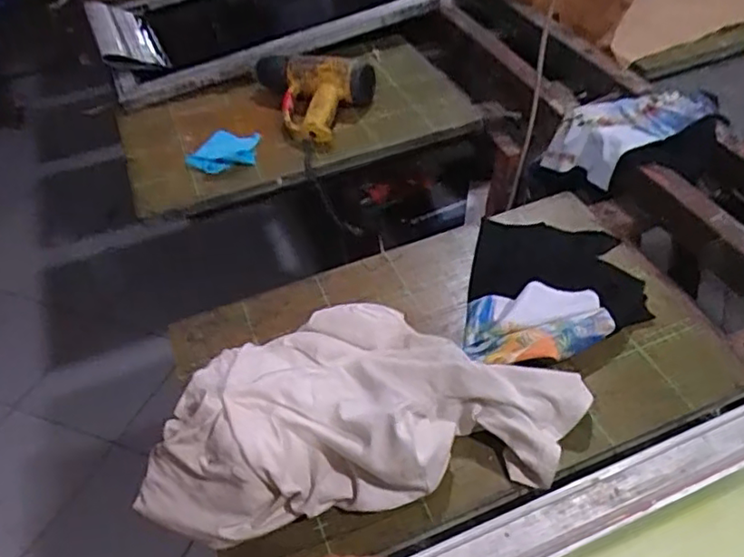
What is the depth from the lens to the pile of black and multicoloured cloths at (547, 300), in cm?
75.6
